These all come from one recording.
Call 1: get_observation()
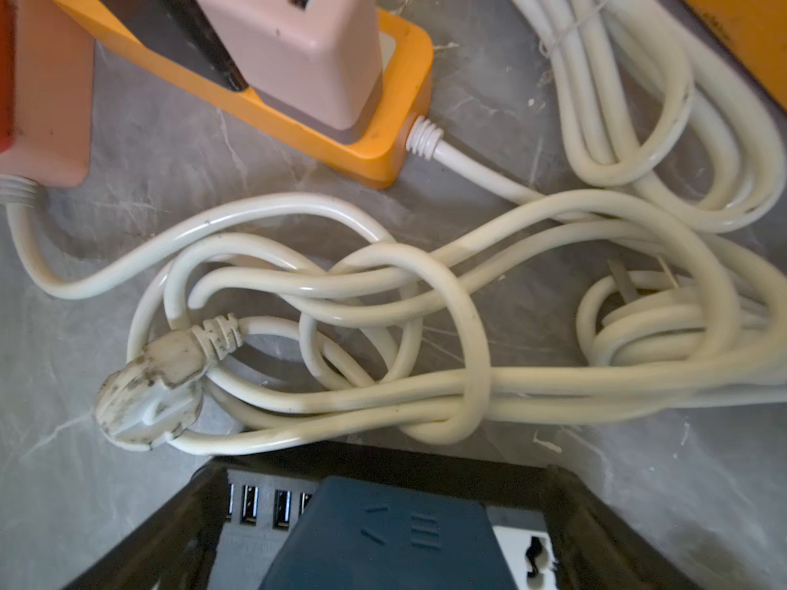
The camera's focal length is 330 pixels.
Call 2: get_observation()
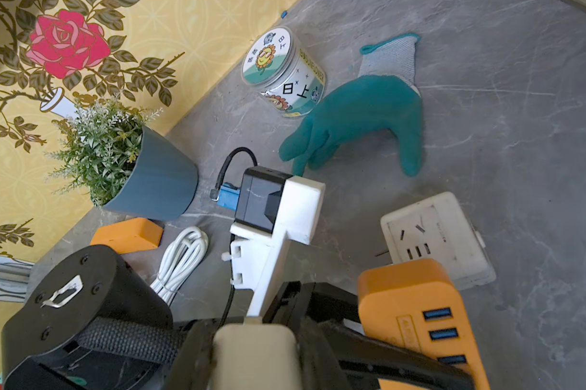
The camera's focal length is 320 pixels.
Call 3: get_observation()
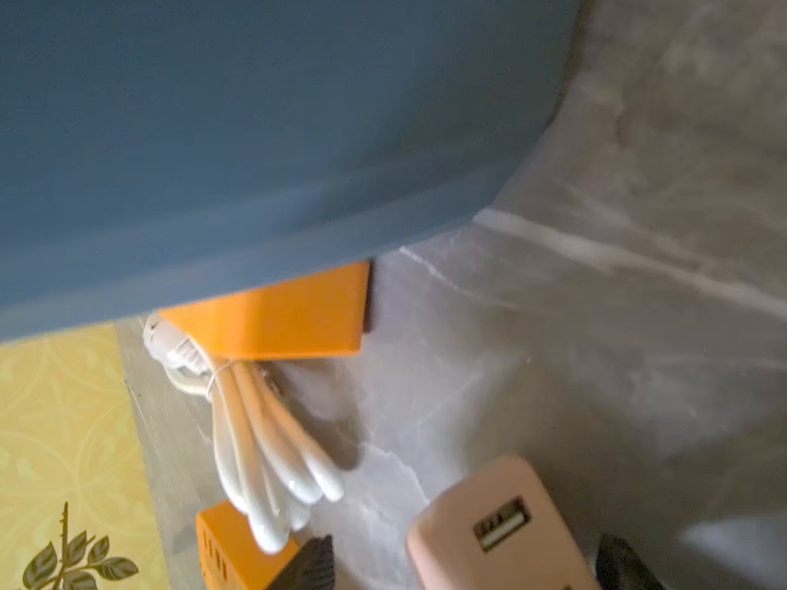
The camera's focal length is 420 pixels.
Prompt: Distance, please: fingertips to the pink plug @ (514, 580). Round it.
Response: approximately 2 cm

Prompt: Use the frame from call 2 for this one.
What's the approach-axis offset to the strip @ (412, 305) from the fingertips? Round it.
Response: approximately 4 cm

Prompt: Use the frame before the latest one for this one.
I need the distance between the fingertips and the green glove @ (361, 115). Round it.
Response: approximately 29 cm

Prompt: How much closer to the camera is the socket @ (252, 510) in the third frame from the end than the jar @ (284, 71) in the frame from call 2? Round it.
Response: 27 cm

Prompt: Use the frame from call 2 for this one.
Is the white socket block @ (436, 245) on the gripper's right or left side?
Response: right

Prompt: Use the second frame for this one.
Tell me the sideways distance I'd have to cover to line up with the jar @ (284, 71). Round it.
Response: 4 cm right

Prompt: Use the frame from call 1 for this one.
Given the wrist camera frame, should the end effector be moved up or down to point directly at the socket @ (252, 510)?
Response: down

